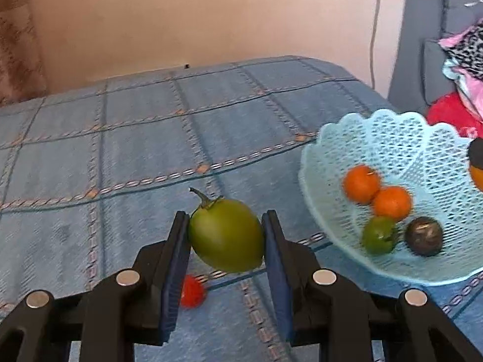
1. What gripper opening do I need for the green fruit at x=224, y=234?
2.8cm
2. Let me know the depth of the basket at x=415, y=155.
30.2cm
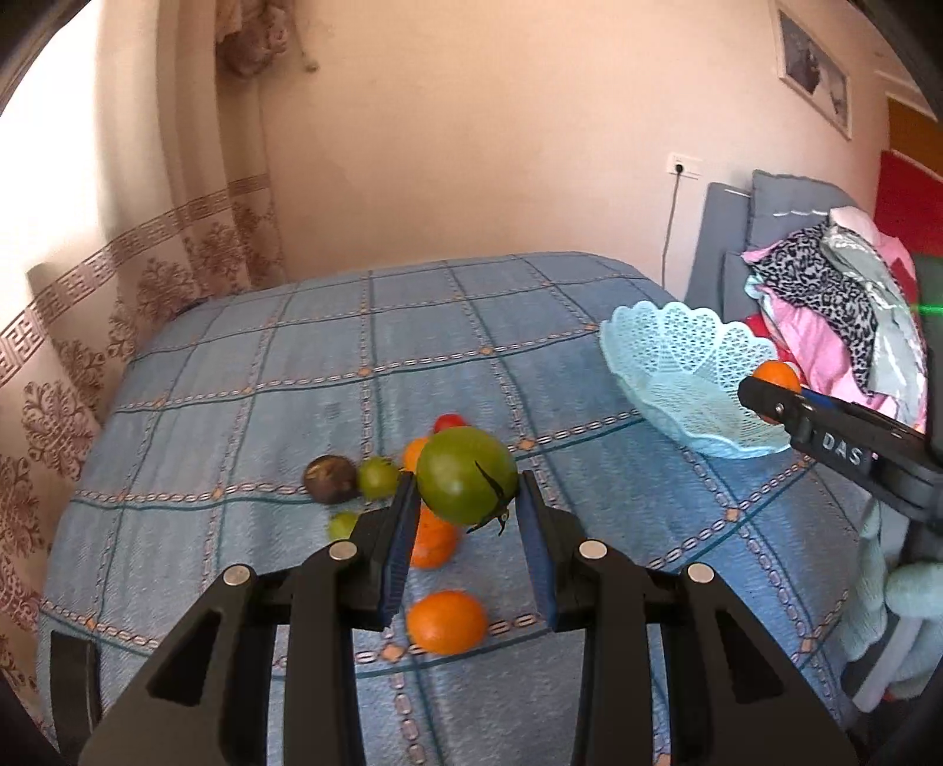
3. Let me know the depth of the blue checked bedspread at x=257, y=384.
32.9cm
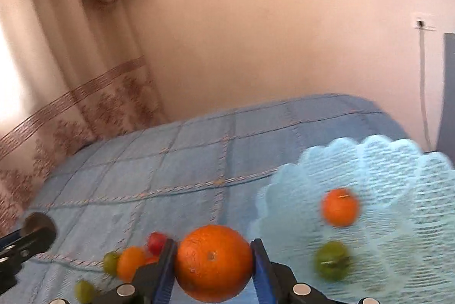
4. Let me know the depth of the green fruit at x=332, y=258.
15.8cm
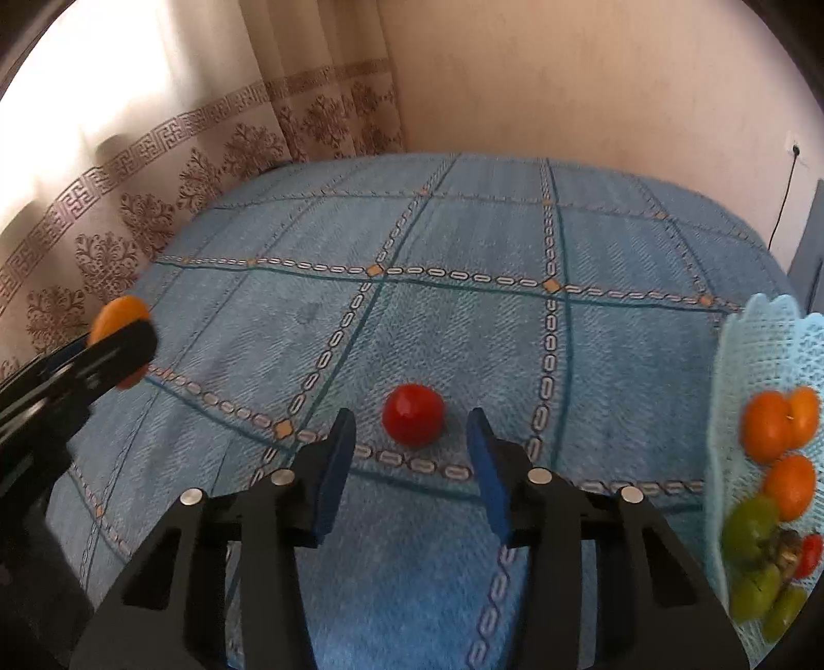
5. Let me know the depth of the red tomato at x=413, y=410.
13.2cm
